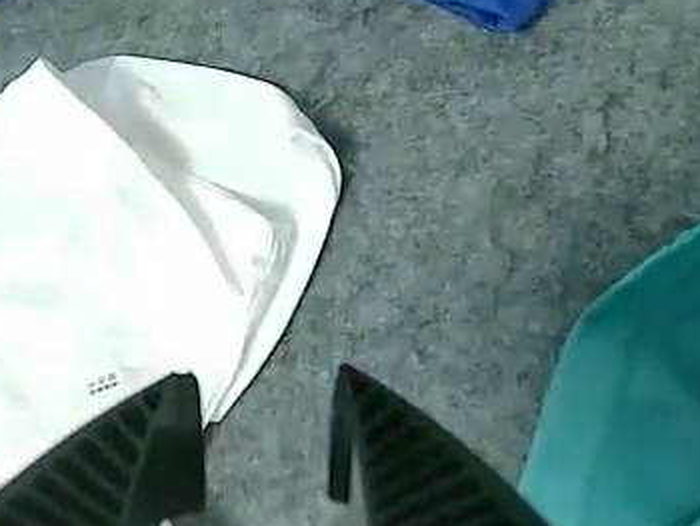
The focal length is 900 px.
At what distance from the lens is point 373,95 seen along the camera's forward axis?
30.1 cm

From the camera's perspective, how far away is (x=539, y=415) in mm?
238

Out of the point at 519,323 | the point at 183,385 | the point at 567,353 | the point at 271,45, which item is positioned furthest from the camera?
the point at 271,45

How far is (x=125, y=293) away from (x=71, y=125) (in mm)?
60

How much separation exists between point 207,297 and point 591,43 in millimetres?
142

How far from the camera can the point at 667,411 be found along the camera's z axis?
239mm

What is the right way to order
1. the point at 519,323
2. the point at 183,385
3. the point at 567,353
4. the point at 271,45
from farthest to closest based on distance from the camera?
1. the point at 271,45
2. the point at 519,323
3. the point at 567,353
4. the point at 183,385

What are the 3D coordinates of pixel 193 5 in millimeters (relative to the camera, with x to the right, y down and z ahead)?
(-58, -96, 330)

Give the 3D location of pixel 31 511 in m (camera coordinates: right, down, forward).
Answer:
(-0.035, 0.027, 0.098)

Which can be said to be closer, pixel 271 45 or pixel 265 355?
pixel 265 355

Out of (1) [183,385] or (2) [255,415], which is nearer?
(1) [183,385]

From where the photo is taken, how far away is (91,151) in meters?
0.290

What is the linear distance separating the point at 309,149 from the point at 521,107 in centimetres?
6.7

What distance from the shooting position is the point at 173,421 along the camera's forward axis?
0.118 meters

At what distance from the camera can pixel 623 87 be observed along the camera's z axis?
281 millimetres

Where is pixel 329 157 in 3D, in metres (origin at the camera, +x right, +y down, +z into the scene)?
(-0.007, -0.034, 0.287)

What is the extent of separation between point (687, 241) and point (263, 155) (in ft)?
0.425

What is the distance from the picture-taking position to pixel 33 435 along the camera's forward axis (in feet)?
0.906

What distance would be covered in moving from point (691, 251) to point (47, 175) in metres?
0.194

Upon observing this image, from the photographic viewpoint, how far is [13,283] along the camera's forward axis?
0.285 meters

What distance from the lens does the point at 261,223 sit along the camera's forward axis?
28.0cm

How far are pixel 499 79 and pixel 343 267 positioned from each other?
0.254ft

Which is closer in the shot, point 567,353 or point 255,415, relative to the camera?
point 567,353
